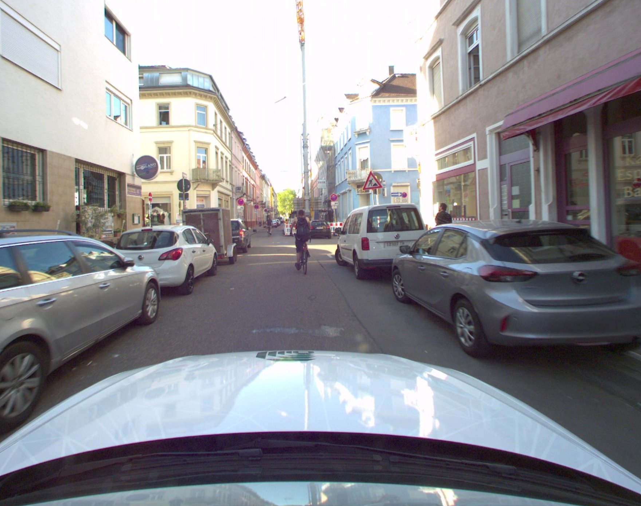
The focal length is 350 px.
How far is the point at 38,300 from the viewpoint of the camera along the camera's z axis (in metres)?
2.81

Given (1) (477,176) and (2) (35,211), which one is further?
(1) (477,176)

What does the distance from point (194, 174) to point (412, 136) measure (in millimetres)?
18102

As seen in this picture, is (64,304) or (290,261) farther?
(290,261)

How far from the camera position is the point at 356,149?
29476 millimetres

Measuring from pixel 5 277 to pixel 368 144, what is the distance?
28331 millimetres

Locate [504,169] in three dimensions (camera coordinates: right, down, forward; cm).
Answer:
(499, -230, 1019)

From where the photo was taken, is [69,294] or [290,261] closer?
[69,294]

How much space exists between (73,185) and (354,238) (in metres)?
8.06

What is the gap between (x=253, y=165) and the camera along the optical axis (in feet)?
206

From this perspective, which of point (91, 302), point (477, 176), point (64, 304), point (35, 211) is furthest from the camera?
point (477, 176)

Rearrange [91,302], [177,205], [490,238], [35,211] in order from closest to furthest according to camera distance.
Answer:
[91,302], [490,238], [35,211], [177,205]

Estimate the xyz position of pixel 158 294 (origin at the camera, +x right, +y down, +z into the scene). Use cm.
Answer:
(-271, 68, 570)

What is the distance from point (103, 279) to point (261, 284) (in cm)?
450

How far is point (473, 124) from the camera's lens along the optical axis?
1105 centimetres

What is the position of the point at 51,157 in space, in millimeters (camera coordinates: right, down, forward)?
(-7051, -2435, 8291)

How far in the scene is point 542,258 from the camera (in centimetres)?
383

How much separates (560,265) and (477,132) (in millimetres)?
8312

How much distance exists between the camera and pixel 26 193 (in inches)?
318

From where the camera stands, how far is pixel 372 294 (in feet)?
23.8

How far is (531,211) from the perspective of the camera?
8.88 metres

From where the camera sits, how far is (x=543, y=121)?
22.9 feet

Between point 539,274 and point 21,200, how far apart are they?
954cm
